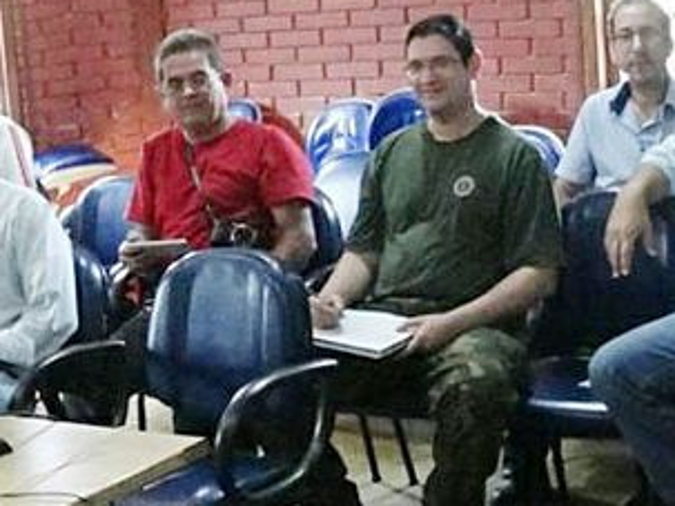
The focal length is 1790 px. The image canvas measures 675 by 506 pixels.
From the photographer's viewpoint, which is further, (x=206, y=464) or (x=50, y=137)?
(x=50, y=137)

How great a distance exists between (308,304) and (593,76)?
322cm

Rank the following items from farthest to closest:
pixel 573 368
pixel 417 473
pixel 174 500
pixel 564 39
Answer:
pixel 564 39
pixel 417 473
pixel 573 368
pixel 174 500

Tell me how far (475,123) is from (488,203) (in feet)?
0.80

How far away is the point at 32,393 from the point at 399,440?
1477mm

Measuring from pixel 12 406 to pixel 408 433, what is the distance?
6.74 ft

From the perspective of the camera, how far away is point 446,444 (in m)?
4.50

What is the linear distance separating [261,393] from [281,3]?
13.9 ft

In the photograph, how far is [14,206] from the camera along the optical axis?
4.57 meters

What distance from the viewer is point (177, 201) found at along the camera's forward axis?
530cm

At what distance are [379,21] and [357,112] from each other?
0.46 meters

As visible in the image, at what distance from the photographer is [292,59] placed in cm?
804

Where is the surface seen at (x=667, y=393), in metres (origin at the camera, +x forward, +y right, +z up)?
(4.32, 0.79, -0.34)

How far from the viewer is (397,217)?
494cm

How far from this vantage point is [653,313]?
15.9ft

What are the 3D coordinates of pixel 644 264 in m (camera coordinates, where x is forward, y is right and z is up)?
(4.83, 0.83, -0.03)

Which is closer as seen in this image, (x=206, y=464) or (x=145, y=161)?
(x=206, y=464)

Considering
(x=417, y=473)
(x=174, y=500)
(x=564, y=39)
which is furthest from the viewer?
(x=564, y=39)

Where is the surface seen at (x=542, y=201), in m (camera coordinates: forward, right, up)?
(4.68, 0.53, 0.13)

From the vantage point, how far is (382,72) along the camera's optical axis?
25.6 feet

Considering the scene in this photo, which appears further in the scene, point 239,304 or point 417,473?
point 417,473

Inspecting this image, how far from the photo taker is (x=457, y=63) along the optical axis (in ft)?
15.6

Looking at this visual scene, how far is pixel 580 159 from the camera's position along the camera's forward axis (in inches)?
225
